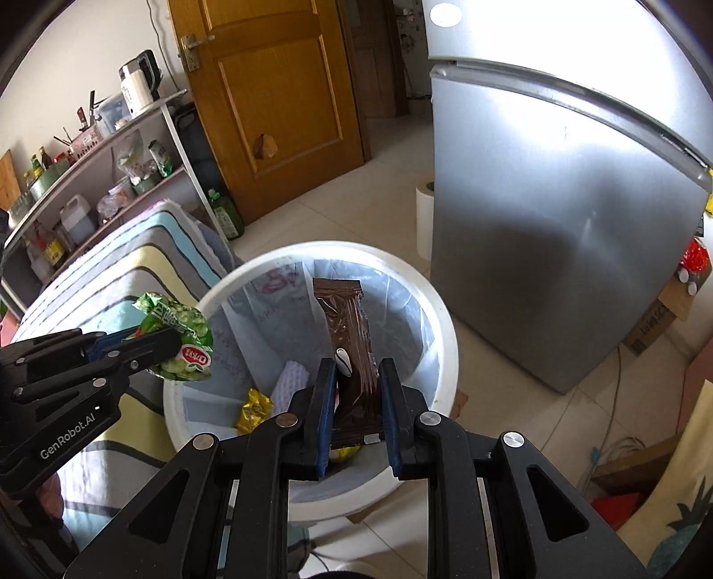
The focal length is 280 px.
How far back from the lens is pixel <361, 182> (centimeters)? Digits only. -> 134.0
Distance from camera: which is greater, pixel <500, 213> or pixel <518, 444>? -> pixel <500, 213>
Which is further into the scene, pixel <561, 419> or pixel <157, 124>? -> pixel <157, 124>
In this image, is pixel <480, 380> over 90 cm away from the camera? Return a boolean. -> False
